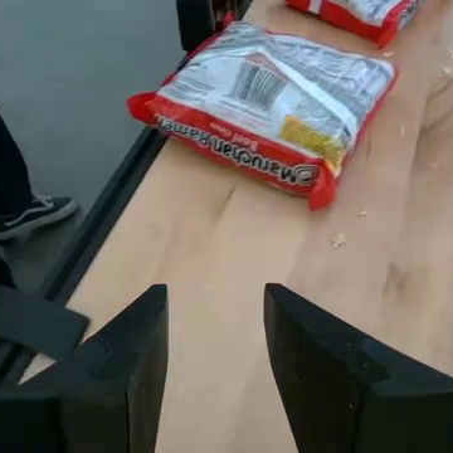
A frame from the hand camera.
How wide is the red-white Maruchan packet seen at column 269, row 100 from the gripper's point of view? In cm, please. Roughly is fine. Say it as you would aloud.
Eleven centimetres.
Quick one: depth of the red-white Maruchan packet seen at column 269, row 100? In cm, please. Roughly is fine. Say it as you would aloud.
Twenty-two centimetres.
